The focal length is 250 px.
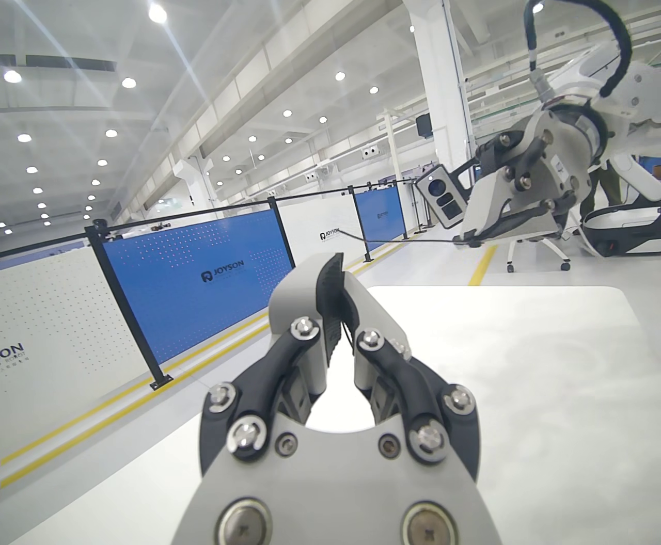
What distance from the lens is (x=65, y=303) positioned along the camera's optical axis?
1.410 m

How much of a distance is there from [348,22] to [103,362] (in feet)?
15.607

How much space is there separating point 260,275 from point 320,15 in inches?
135.70

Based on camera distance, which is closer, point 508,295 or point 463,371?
point 463,371

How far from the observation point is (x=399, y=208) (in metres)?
4.223

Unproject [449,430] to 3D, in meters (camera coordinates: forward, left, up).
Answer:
(0.064, -0.030, -0.042)

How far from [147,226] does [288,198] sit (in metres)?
1.415

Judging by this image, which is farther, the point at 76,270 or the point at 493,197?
the point at 76,270

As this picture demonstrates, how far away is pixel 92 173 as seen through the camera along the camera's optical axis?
14.600ft

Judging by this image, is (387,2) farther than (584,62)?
Yes

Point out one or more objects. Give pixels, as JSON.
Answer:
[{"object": "tie", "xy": [403, 241]}]

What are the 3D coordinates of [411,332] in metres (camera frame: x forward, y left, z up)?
(0.494, -0.152, -0.120)

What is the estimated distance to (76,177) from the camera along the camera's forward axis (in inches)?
170.56

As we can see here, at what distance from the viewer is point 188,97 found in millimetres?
3823

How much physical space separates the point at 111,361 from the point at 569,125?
2297 mm

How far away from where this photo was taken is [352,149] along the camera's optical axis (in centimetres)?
534.7

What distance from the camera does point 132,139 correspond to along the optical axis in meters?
4.181

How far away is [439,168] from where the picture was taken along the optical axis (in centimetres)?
26.2
